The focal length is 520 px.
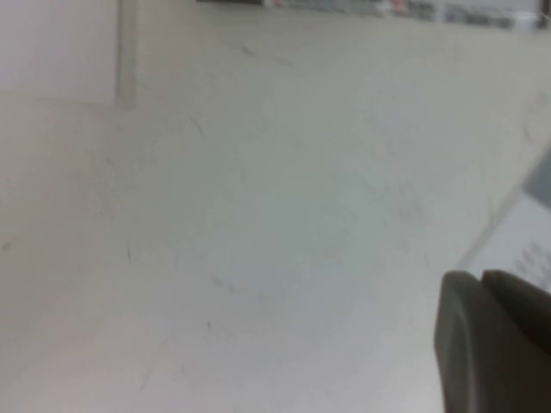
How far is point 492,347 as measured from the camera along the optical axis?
0.08m

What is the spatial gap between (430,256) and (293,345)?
0.272 feet

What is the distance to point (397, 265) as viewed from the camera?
252 mm

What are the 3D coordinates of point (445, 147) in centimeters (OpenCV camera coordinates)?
(8.1, -3.0, 24.0)

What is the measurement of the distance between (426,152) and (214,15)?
0.388 feet

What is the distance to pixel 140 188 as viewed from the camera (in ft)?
0.88

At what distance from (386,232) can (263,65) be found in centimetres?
9.9

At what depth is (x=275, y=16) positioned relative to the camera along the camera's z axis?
242mm

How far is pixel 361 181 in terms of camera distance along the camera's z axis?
249 millimetres

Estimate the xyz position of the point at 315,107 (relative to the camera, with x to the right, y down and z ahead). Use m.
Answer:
(0.022, -0.050, 0.246)

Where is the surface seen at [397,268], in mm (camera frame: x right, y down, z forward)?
(62, 28, 253)

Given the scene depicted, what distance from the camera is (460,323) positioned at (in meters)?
0.09

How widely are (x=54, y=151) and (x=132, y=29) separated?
7.5cm

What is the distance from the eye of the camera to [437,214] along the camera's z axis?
0.24 m

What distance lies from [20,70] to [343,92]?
6.43 inches

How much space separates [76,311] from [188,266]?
7.1cm

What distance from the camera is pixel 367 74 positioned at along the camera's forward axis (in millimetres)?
241

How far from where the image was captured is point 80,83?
26.3 cm
